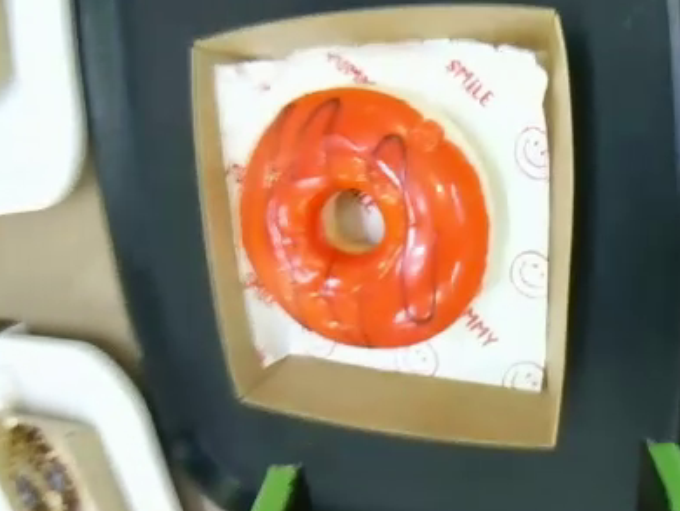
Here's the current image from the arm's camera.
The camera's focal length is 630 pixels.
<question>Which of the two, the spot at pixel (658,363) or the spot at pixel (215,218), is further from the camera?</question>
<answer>The spot at pixel (215,218)</answer>
